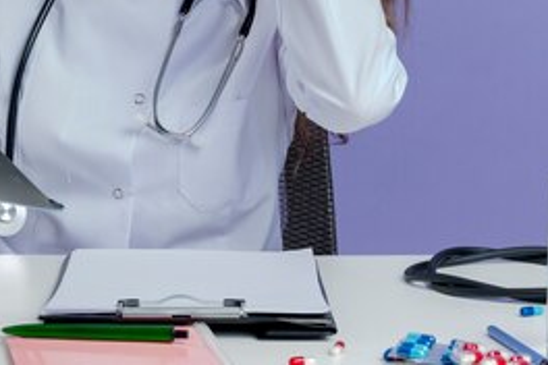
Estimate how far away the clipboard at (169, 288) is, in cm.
137.9
